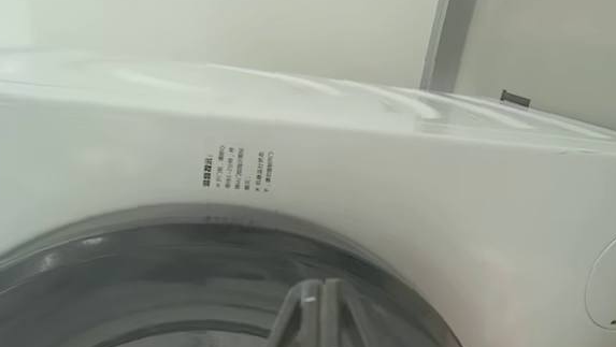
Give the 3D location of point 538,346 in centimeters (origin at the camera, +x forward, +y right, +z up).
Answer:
(44.4, 20.7, -15.3)

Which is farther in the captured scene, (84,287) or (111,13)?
(111,13)

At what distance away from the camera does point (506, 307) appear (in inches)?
17.04

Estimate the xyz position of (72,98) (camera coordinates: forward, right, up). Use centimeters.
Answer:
(36.5, -15.0, 4.6)

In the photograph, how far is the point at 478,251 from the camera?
42.0cm

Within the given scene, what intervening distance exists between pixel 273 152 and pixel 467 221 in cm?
16.1

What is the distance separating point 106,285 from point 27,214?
0.07 m

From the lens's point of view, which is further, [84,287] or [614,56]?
[614,56]

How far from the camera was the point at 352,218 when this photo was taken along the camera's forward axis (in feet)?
1.31

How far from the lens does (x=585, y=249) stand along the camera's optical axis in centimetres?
43.4

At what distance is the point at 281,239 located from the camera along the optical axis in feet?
1.19

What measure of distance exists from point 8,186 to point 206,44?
592 mm

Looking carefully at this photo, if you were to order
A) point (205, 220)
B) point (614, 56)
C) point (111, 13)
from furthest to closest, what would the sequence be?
point (111, 13) → point (614, 56) → point (205, 220)

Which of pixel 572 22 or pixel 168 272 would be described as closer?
pixel 168 272

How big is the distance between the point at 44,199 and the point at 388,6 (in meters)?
0.71

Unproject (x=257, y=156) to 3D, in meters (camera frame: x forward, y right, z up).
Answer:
(0.384, -0.035, 0.011)

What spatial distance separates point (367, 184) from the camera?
0.40 metres

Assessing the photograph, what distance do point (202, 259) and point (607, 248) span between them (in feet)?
1.11

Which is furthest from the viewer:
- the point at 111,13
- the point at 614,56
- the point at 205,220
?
the point at 111,13

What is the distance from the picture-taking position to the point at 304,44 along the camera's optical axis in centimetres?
93.7

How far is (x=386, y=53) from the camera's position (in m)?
0.96

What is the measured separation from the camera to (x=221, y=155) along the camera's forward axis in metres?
0.38

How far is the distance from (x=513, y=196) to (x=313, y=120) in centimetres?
16.9
